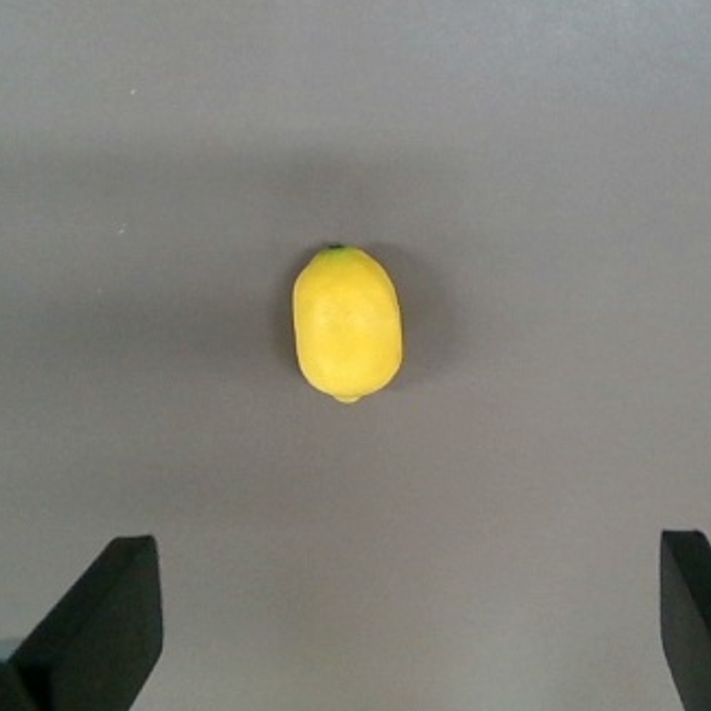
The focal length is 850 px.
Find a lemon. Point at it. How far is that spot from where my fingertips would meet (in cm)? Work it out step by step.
Where the fingertips would meet: at (410, 547), depth ≈ 16.4 cm
Lemon: at (345, 299), depth ≈ 46.6 cm
Forward = object depth - fingertip depth = 46.6 - 16.4 = 30.2 cm
Right of the fingertips ≈ -5.5 cm
Down from the fingertips ≈ -2.6 cm
Distance = √(forward² + right² + down²) = √(30.2² + (-5.5)² + (-2.6)²) = 30.8 cm
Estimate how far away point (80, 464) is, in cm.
53.7
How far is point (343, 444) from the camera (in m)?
0.539
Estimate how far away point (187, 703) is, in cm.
57.7
